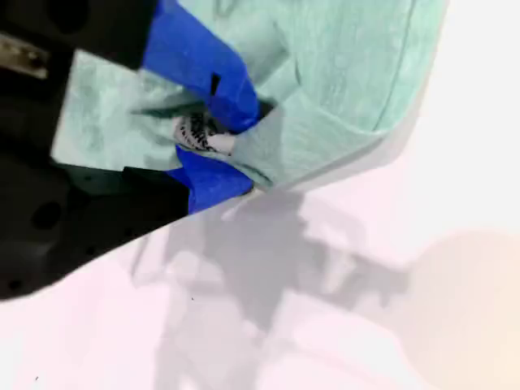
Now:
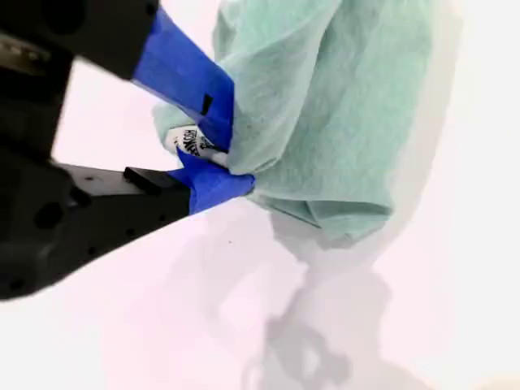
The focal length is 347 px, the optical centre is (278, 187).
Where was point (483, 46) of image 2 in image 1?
out of view
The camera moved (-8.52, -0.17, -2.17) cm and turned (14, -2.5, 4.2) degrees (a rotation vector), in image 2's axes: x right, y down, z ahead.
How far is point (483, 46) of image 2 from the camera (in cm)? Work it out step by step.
Match in image 1: out of view, so can't triangulate
Depth: about 14.8 cm
